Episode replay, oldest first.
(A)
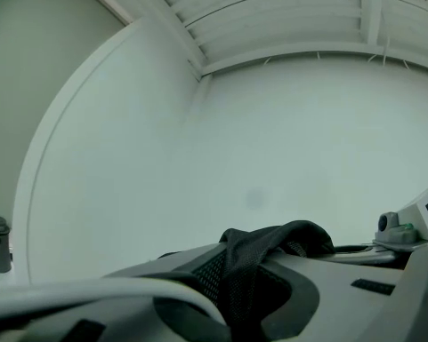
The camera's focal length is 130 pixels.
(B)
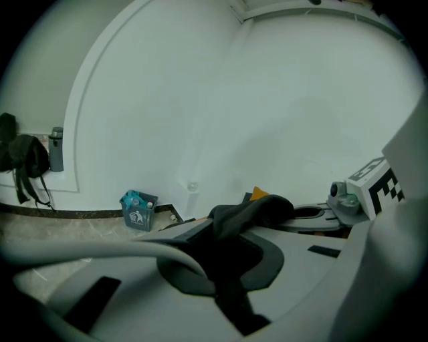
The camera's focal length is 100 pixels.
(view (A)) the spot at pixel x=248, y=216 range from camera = 762 mm.
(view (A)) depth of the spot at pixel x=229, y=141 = 1020 mm.
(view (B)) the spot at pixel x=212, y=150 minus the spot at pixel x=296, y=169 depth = 344 mm.
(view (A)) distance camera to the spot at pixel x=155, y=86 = 1007 mm.
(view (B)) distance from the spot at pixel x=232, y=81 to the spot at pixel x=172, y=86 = 467 mm.
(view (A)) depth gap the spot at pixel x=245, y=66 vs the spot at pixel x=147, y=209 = 317 mm.
